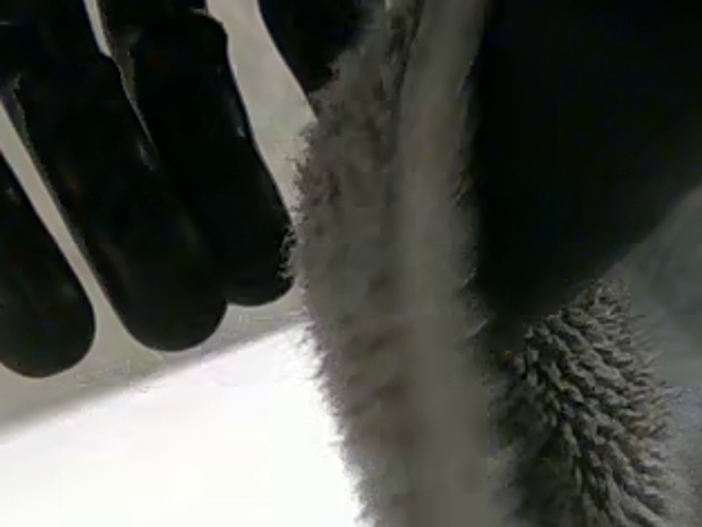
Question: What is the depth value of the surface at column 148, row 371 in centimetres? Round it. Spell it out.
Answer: Seventy-four centimetres

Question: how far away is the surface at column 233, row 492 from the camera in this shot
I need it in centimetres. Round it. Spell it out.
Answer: Fifty-three centimetres

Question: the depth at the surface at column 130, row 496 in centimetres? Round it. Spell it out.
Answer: Fifty-five centimetres

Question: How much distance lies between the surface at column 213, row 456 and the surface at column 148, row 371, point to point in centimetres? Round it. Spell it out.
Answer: Eighteen centimetres

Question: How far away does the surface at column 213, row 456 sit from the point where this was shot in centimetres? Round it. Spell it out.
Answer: Fifty-eight centimetres

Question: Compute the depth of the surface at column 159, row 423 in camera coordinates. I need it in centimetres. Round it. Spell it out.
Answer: Sixty-five centimetres

